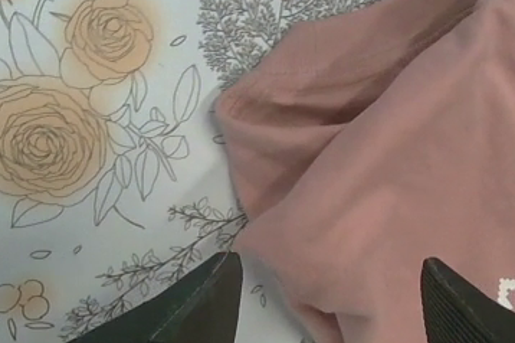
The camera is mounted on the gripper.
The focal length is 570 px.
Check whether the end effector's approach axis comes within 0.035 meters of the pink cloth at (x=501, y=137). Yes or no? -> No.
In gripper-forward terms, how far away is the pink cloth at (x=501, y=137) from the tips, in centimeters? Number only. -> 6.7
